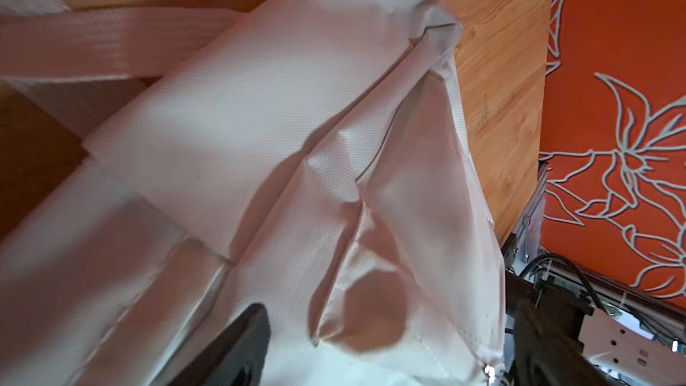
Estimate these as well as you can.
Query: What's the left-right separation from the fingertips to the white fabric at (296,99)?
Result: 1.7 inches left
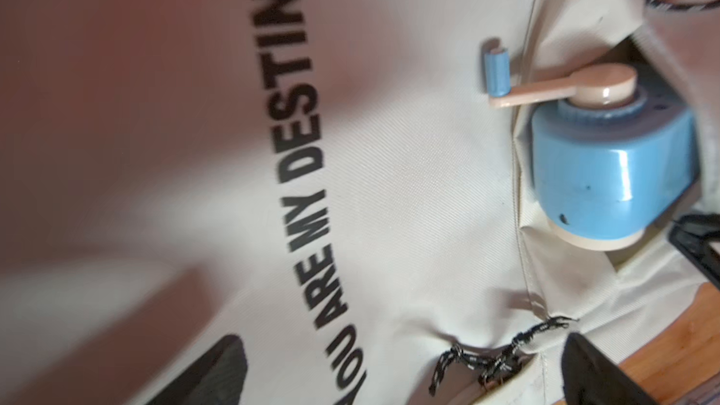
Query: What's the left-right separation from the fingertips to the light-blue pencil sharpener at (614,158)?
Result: 3.4 inches right
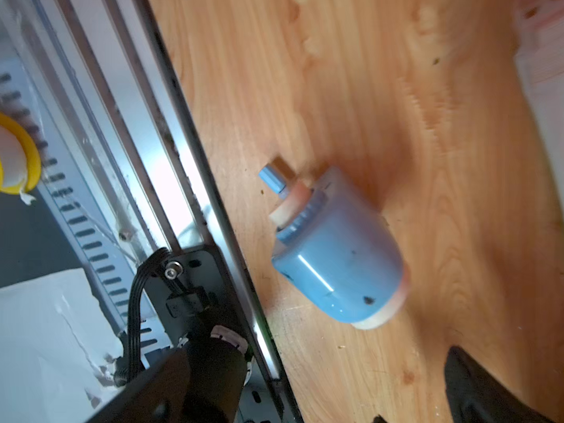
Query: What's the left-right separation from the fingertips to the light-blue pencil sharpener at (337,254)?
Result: 0.5 inches right
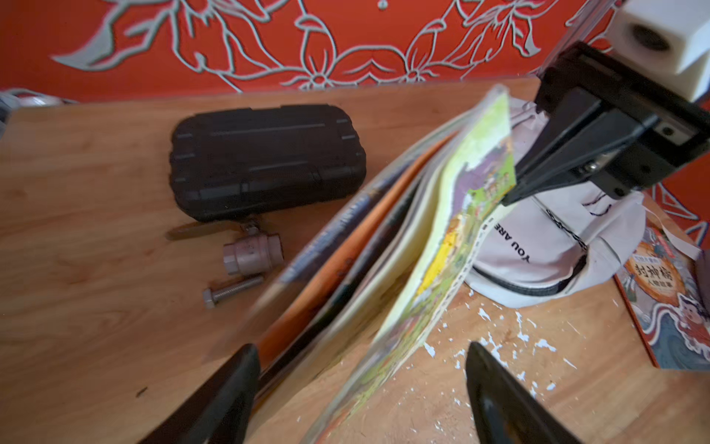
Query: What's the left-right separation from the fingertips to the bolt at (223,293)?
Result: 6.2 inches left
